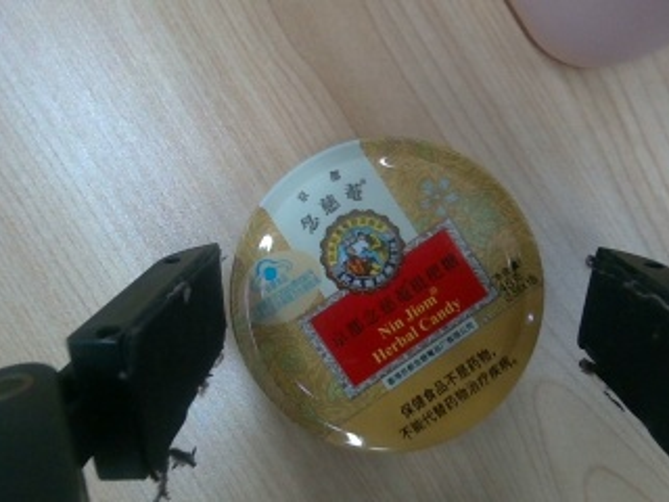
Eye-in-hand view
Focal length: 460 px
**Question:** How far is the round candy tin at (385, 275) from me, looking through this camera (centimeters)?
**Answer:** 10

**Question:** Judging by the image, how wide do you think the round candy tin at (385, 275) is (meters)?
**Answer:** 0.07

